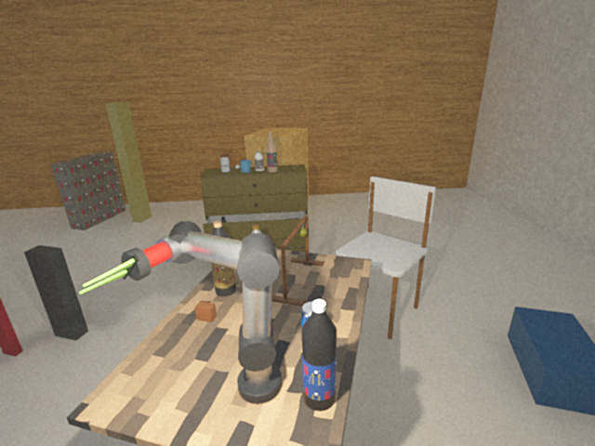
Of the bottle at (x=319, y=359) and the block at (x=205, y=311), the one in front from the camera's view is the bottle.
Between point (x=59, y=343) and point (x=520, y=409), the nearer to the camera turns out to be point (x=520, y=409).
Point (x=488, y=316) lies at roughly 7.3 feet from the camera.
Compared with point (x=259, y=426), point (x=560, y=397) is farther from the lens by 2.3 feet.
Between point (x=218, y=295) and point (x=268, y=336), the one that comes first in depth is point (x=268, y=336).
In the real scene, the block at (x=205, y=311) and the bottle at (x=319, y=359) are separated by 1.8 feet, point to point.
